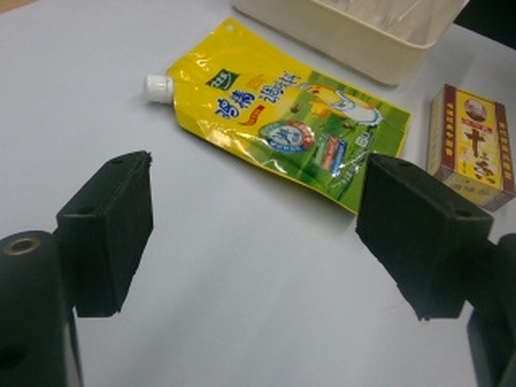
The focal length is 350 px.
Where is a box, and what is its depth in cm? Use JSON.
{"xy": [470, 149], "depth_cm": 28.3}
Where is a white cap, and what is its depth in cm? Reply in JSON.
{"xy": [158, 86], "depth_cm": 26.9}
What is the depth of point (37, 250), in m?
0.070
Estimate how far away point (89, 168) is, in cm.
23.9
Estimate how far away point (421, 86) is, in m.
0.371
